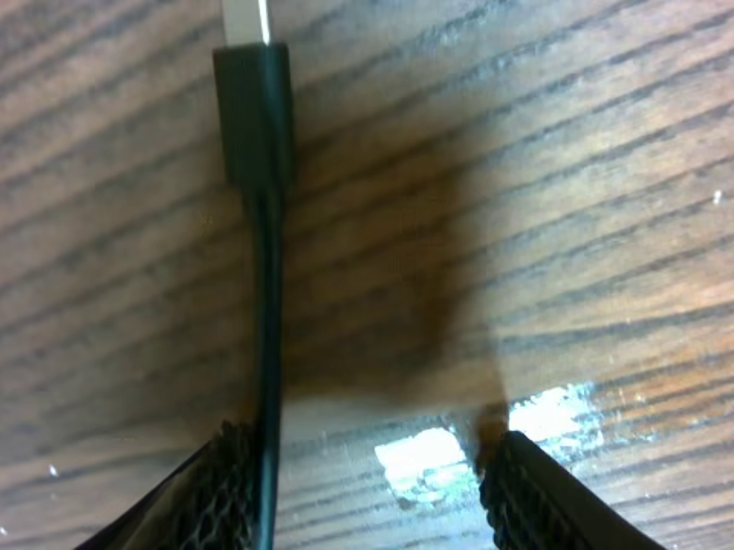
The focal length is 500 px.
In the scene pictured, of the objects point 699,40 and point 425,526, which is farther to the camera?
point 425,526

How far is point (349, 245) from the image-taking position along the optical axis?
8.6 centimetres

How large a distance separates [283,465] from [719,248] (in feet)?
0.299

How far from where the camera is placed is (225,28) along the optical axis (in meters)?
0.077

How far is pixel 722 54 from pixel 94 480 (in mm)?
138

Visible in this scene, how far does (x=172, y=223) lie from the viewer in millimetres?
86

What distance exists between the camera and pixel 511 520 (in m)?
0.085

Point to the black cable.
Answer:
(266, 306)

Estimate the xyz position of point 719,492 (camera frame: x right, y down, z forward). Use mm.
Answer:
(74, 46, 101)

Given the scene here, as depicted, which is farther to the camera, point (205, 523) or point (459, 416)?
point (459, 416)

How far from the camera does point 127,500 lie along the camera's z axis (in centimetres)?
10.2

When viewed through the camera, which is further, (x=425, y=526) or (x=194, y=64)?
(x=425, y=526)

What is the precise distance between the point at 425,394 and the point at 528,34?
6.5cm

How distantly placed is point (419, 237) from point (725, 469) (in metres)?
0.081

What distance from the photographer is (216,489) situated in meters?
0.072

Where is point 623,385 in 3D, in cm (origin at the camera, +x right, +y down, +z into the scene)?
(5.0, 2.1, 9.4)

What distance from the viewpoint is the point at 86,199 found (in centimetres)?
8.5

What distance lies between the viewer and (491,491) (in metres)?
0.098
